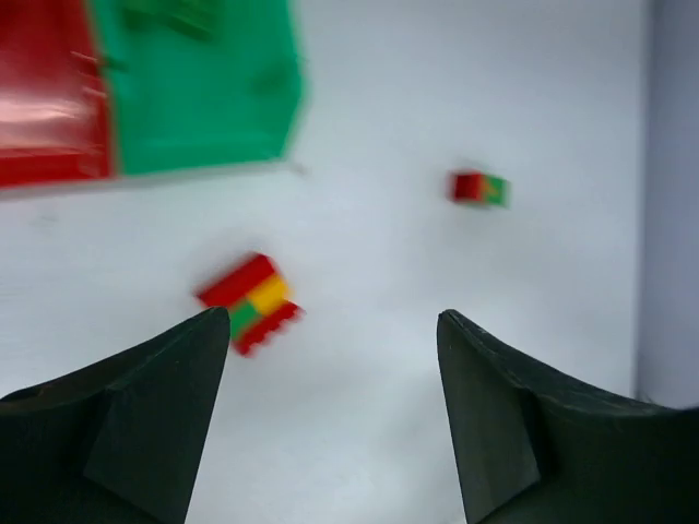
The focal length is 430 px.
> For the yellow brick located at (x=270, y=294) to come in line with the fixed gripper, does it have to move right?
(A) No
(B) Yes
(B)
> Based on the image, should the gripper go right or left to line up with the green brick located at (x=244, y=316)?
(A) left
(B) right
(A)
